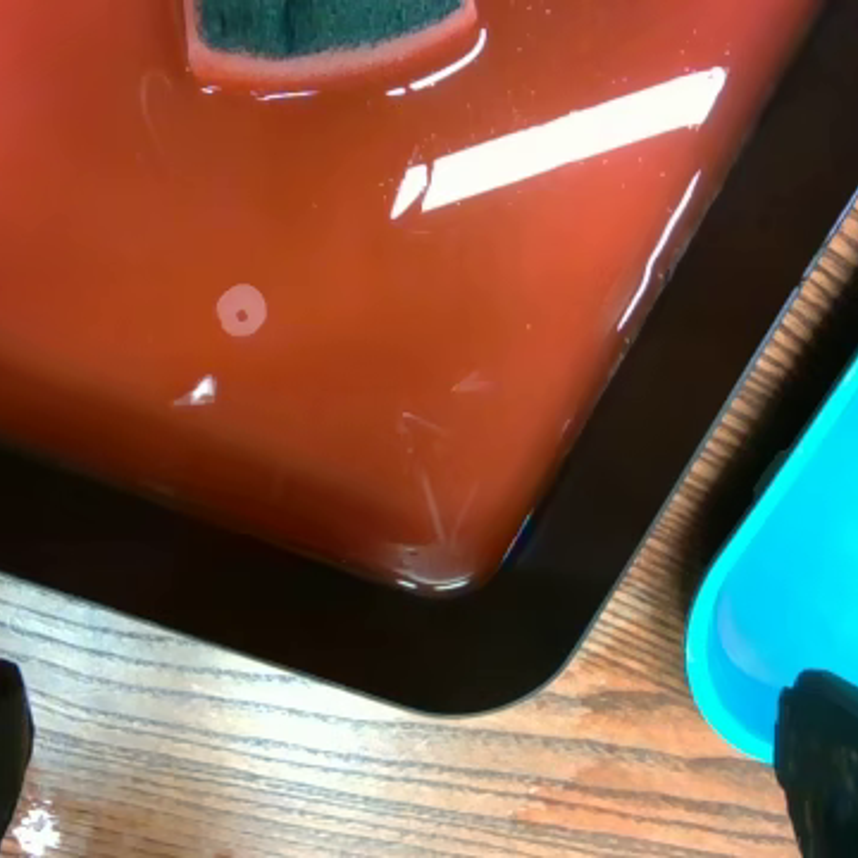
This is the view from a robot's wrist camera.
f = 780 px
> Would the gripper have to move left or right to meet the sponge at pixel (263, 44)?
To center on the sponge at pixel (263, 44), the arm must translate left.
> Report the sponge at pixel (263, 44)'s offset above or below the gripper's aim line in the tool frame. A rough figure will do.
In the end effector frame, the vertical misalignment between the approach axis and the sponge at pixel (263, 44) is 7 centimetres up.
> What's the forward offset of the sponge at pixel (263, 44) from the fingertips along the tool axis? A rough figure will do.
Looking down the gripper's axis, the fingertips are behind the sponge at pixel (263, 44) by 9 centimetres.
